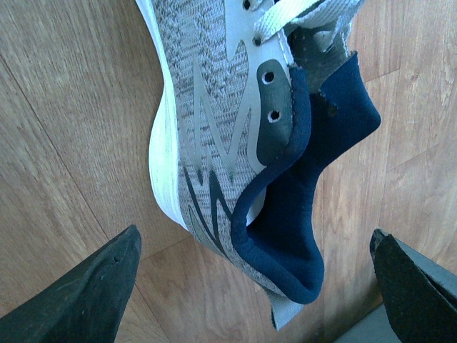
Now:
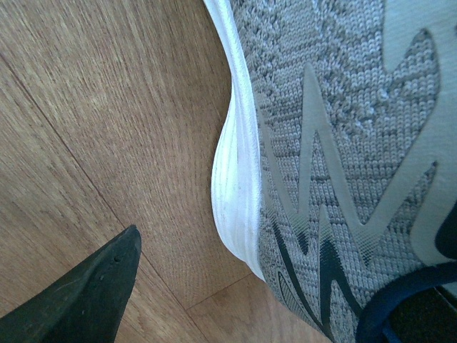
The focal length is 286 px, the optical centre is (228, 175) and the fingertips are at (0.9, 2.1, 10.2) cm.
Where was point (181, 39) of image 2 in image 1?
[128, 42]
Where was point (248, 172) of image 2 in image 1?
[170, 135]
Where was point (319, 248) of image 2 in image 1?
[208, 177]
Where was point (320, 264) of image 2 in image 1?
[210, 189]
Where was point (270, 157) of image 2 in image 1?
[179, 119]
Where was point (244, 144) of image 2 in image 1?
[168, 115]
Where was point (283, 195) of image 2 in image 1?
[187, 144]
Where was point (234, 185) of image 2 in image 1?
[163, 150]
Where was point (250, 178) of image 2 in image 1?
[171, 139]
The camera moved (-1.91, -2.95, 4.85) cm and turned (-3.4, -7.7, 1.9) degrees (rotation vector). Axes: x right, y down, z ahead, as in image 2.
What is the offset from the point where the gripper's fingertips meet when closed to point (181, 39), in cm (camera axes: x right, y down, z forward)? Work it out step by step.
Match in image 1: (128, 42)
Lens distortion: small, but the parallax is too slight for a reliable depth
Depth ≈ 11.7 cm
Right of the camera = (x - centre x) × depth / focal length = (181 - 228) × 11.7 / 286 = -1.9 cm
Down from the camera = (y - centre y) × depth / focal length = (39 - 175) × 11.7 / 286 = -5.6 cm
From the fingertips = (right, down, depth) - fingertips = (-1.9, -5.6, 11.7) - (0.9, 2.1, 10.2) = (-2.8, -7.7, 1.5) cm
If I closed now, would that point be between the fingertips? no
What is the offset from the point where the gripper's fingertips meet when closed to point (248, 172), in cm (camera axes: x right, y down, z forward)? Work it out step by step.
Match in image 1: (170, 135)
Lens distortion: small
Corrected for the turn = (170, 135) rotated by (3.4, 7.7, -1.9) degrees = (207, 120)
Disparity in y = 120 - 172 = -52 px
Pixels from centre = 120 - 175 = -55 px
Depth = (focal length × move down - pixels from centre × move ahead) / disparity = (286 × (-2.95) - (-55) × 4.85) / (-52) = (-843.7 - (-266.75)) / (-52) = -576.95 / (-52) = 11.1 cm
Right of the camera = (x - centre x) × depth / focal length = (248 - 228) × 11.1 / 286 = 0.8 cm
Down from the camera = (y - centre y) × depth / focal length = (172 - 175) × 11.1 / 286 = -0.1 cm
From the fingertips = (right, down, depth) - fingertips = (0.8, -0.1, 11.1) - (0.9, 2.1, 10.2) = (-0.1, -2.2, 0.9) cm
If I closed now, would that point be between the fingertips? no
